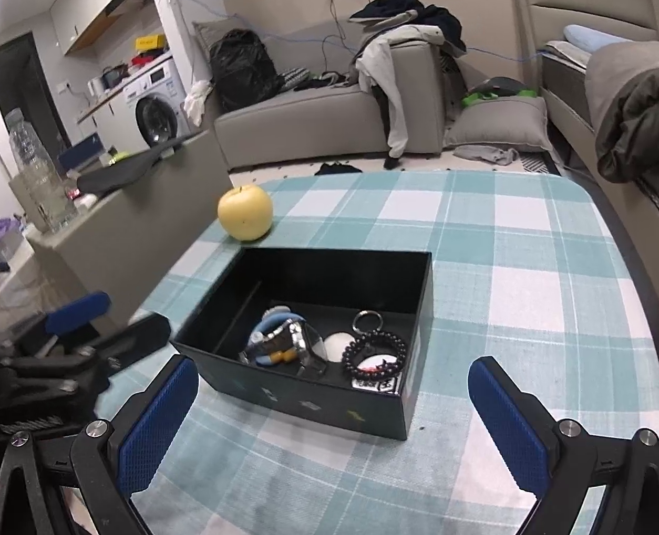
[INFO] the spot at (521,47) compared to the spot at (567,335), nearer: The spot at (567,335).
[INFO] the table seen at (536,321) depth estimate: 0.237 m.
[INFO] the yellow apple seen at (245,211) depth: 0.401 m.
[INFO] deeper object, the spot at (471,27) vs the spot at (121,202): The spot at (471,27).
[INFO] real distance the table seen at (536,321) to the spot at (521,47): 1.835 m.
